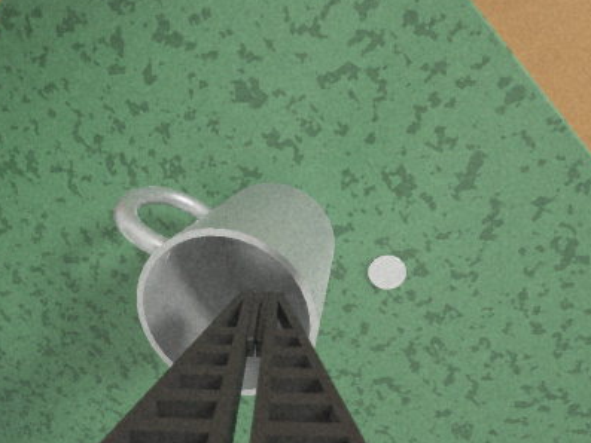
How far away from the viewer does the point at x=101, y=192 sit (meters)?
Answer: 0.249 m, roughly.
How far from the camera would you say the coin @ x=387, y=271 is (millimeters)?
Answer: Roughly 228 mm from the viewpoint.
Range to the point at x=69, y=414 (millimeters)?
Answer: Looks like 320 mm.
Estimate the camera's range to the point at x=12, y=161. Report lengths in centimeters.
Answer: I'd say 25.4 cm.
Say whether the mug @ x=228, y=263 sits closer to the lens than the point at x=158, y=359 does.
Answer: yes
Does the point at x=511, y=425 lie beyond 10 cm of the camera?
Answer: yes
